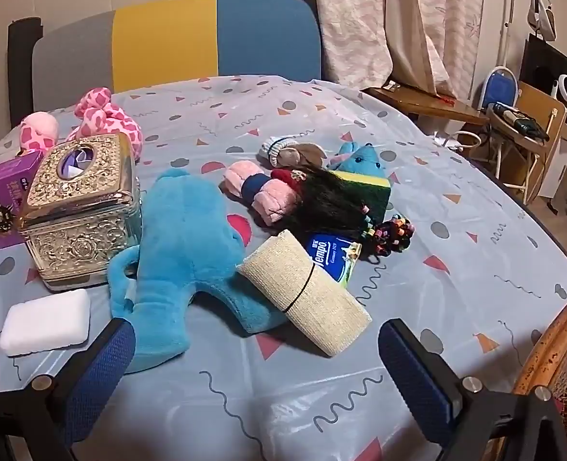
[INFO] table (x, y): column 431, row 320
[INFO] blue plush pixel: column 185, row 252
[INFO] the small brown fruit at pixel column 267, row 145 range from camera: No small brown fruit in this image.
